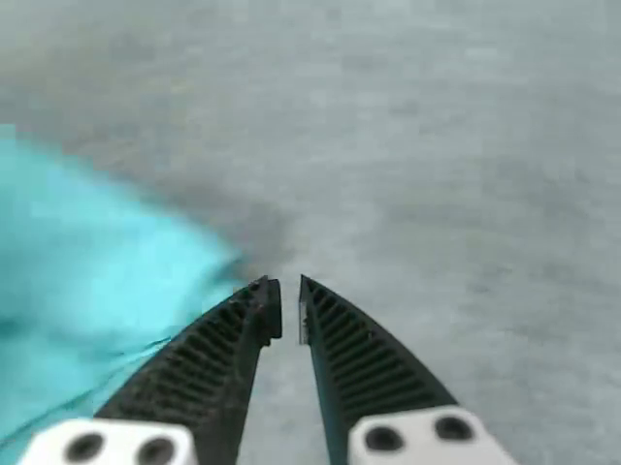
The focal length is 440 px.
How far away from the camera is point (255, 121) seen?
212 millimetres

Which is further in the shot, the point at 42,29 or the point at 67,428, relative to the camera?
the point at 42,29

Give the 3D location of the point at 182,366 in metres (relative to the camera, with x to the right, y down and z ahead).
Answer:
(-0.026, 0.030, 0.093)

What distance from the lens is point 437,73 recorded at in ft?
0.72

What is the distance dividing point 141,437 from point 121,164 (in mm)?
160

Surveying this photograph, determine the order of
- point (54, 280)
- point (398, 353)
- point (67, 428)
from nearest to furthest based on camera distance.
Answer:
point (67, 428) < point (398, 353) < point (54, 280)

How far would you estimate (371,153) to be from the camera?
0.22 meters

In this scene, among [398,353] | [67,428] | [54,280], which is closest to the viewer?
[67,428]

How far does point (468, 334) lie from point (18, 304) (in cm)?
21.4

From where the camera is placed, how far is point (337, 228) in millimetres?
219

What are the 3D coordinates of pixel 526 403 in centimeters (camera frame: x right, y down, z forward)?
(12.0, 9.6, 23.9)

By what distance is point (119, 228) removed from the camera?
0.639 ft

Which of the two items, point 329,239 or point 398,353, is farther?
point 329,239

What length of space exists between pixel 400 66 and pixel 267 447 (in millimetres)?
211

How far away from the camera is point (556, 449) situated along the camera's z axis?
244mm

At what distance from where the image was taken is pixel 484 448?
0.07m

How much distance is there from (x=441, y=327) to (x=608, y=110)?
0.14 metres

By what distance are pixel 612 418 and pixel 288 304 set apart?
0.637ft

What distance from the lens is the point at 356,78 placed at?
21.5 centimetres

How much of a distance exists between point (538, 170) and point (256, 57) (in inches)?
6.04

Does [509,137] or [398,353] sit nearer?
[398,353]

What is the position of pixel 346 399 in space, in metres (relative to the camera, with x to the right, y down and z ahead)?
(0.008, 0.034, 0.087)

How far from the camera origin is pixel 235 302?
11.9cm
